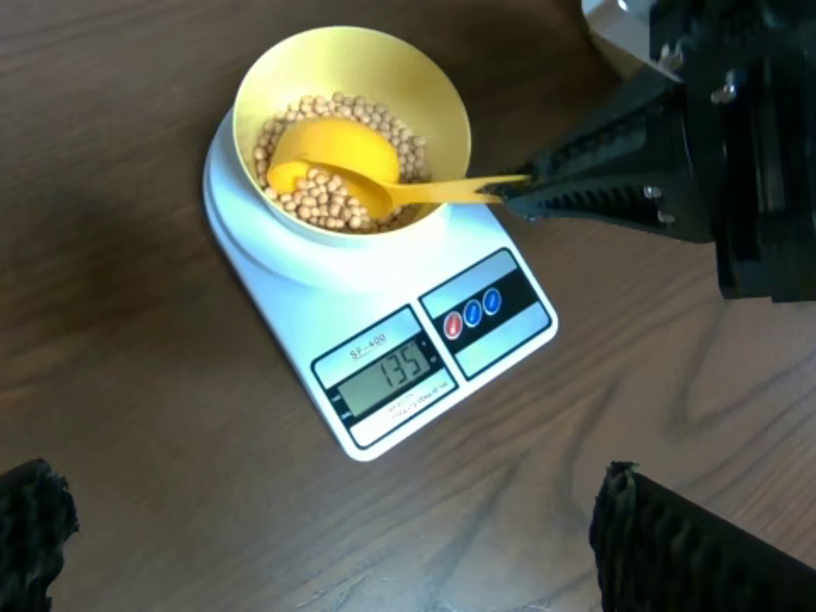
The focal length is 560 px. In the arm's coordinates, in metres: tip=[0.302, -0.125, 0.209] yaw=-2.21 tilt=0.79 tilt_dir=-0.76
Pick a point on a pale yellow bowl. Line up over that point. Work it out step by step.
Pale yellow bowl: at (351, 60)
Spot straight below the gripper: (286, 497)
Gap right in the picture ≈ 0.024 m
Gap up in the picture ≈ 0.227 m
Picture right, in the arm's axes = (cos(yaw), sin(yaw)) = (cos(-2.21), sin(-2.21)) = (-0.597, -0.803)
Picture up, in the arm's axes = (-sin(yaw), cos(yaw)) = (0.803, -0.597)
Move = gap right · picture right + gap up · picture up = 0.024 · (-0.597, -0.803) + 0.227 · (0.803, -0.597) = (0.168, -0.155) m
Target = tip + move = (0.302, -0.125) + (0.168, -0.155) = (0.470, -0.280) m
Length of the move = √(0.168² + (-0.155)²) = 0.229 m
Lined up to begin with (within 0.02 m)? 0.229 ≥ 0.02, so no
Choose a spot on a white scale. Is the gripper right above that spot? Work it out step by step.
White scale: at (403, 317)
Spot straight below the gripper: (286, 497)
Gap right in the picture ≈ 0.061 m
Gap up in the picture ≈ 0.097 m
Picture right, in the arm's axes = (cos(yaw), sin(yaw)) = (cos(-2.21), sin(-2.21)) = (-0.597, -0.803)
Picture up, in the arm's axes = (-sin(yaw), cos(yaw)) = (0.803, -0.597)
Move = gap right · picture right + gap up · picture up = 0.061 · (-0.597, -0.803) + 0.097 · (0.803, -0.597) = (0.041, -0.107) m
Target = tip + move = (0.302, -0.125) + (0.041, -0.107) = (0.343, -0.232) m
Length of the move = √(0.041² + (-0.107)²) = 0.115 m
Lined up (within 0.02 m)? 0.115 ≥ 0.02, so no
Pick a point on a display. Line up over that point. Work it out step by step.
Display: at (398, 368)
Spot straight below the gripper: (286, 497)
Gap right in the picture ≈ 0.059 m
Gap up in the picture ≈ 0.069 m
Picture right, in the arm's axes = (cos(yaw), sin(yaw)) = (cos(-2.21), sin(-2.21)) = (-0.597, -0.803)
Picture up, in the arm's axes = (-sin(yaw), cos(yaw)) = (0.803, -0.597)
Move = gap right · picture right + gap up · picture up = 0.059 · (-0.597, -0.803) + 0.069 · (0.803, -0.597) = (0.020, -0.089) m
Target = tip + move = (0.302, -0.125) + (0.020, -0.089) = (0.322, -0.214) m
Length of the move = √(0.020² + (-0.089)²) = 0.091 m
Lined up to begin with (within 0.02 m)? 0.091 ≥ 0.02, so no
